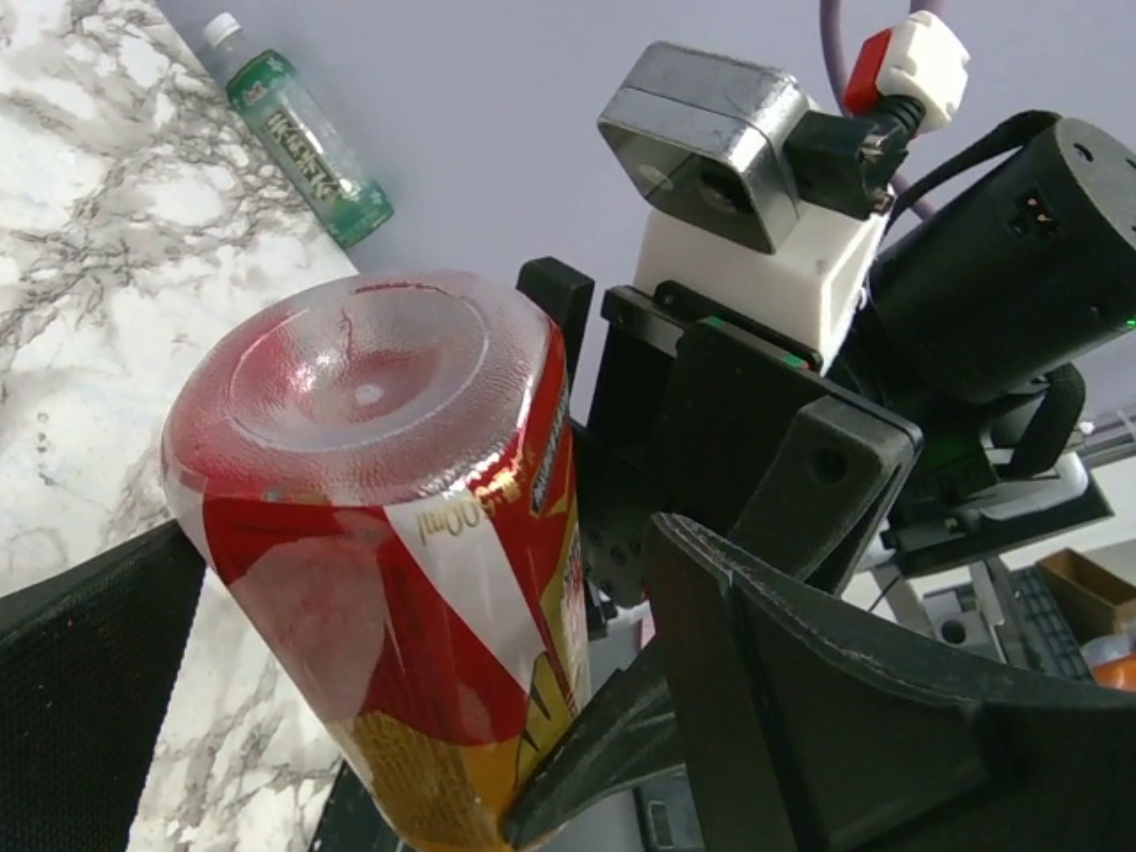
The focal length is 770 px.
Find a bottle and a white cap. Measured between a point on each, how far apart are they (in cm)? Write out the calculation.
Bottle: pixel (277, 107), depth ~ 66.1 cm
White cap: pixel (210, 36), depth ~ 65.1 cm
Difference across the image ~ 8.0 cm
Depth difference = 66.1 - 65.1 = 1.0 cm
Straight-line distance = sqrt(difference across the image**2 + depth difference**2) = sqrt(8.0**2 + 1.0**2) = 8.1 cm
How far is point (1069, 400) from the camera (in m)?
0.254
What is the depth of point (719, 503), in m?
0.202
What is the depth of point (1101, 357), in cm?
67.1
